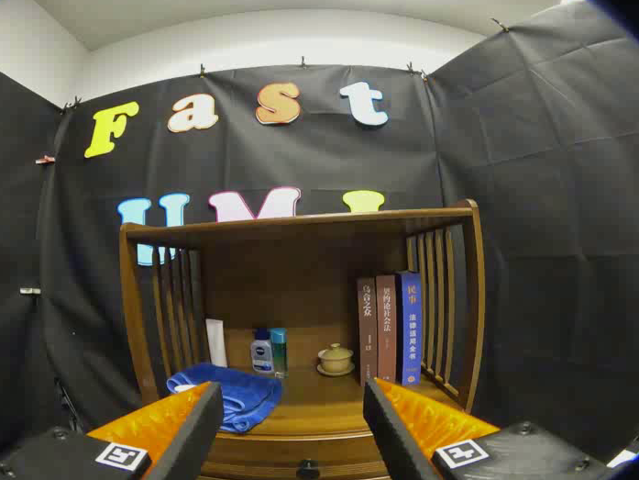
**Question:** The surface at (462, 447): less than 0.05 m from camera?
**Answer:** no

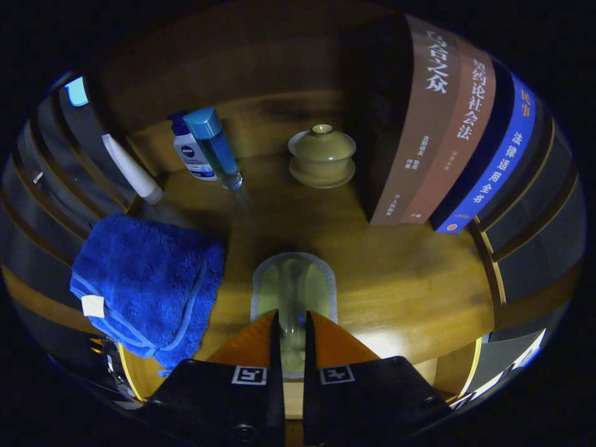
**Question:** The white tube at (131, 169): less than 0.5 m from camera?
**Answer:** yes

